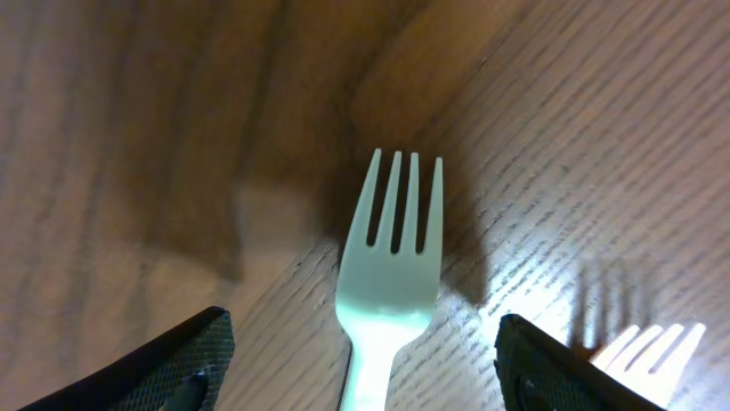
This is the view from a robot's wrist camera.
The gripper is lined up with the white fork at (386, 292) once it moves 6 mm right and 12 mm up.
